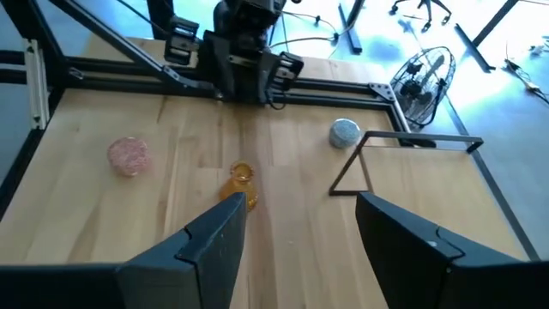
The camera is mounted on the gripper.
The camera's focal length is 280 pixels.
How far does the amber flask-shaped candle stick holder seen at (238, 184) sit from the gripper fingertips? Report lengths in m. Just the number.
0.342
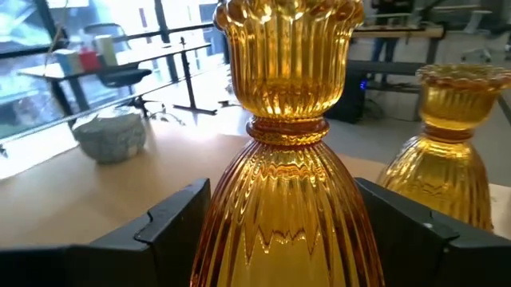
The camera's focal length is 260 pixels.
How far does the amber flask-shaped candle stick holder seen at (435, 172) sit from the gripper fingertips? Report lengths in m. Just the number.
0.088
